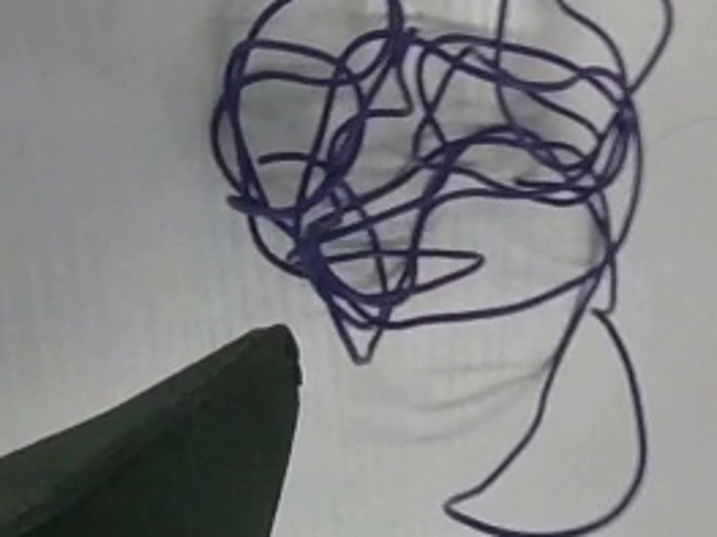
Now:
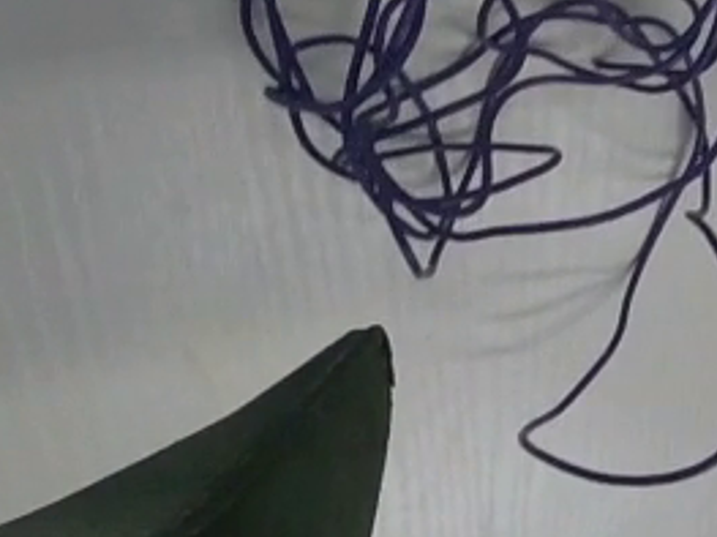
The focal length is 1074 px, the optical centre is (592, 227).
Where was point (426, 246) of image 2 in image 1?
[365, 336]
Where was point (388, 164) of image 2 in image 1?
[333, 266]
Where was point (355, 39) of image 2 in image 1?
[307, 156]
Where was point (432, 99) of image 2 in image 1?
[372, 209]
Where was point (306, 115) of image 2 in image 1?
[261, 220]
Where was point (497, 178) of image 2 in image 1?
[428, 278]
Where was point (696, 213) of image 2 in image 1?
[602, 311]
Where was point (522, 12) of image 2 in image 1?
[449, 137]
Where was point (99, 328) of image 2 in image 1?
[70, 406]
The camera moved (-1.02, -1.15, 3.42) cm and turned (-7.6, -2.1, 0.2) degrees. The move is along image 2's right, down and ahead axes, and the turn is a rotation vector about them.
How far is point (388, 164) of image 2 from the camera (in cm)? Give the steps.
Same point in image 1: (333, 266)
Lens distortion: small
Without the rotation = (333, 266) rotated by (7.6, 2.1, -0.2) degrees = (373, 124)
Disparity in y = 124 - 164 = -40 px
Pixels from centre = 124 - 227 = -103 px
Depth = (focal length * move down - pixels from centre * move ahead) / disparity = (1074 * (-1.15) - (-103) * 3.42) / (-40) = (-1235.1 - (-352.26)) / (-40) = -882.84 / (-40) = 22.1 cm
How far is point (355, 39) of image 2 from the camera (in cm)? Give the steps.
Same point in image 1: (307, 156)
Lens distortion: small
Without the rotation = (307, 156) rotated by (7.6, 2.1, -0.2) degrees = (344, 13)
Disparity in y = 13 - 39 = -26 px
Pixels from centre = 13 - 227 = -214 px
Depth = (focal length * move down - pixels from centre * move ahead) / disparity = (1074 * (-1.15) - (-214) * 3.42) / (-26) = (-1235.1 - (-731.88)) / (-26) = -503.22 / (-26) = 19.4 cm
